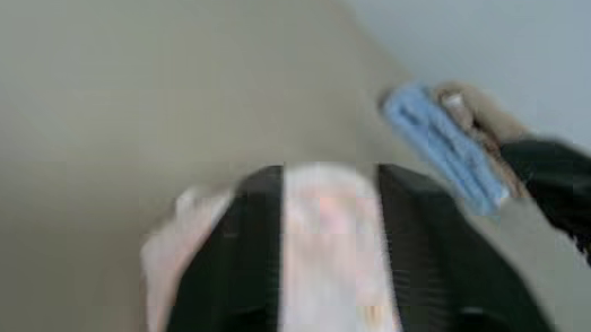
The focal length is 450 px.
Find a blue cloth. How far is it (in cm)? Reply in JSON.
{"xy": [417, 120], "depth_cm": 48.5}
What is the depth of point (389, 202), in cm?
9.1
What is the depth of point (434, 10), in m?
0.818
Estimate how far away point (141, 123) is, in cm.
22.3
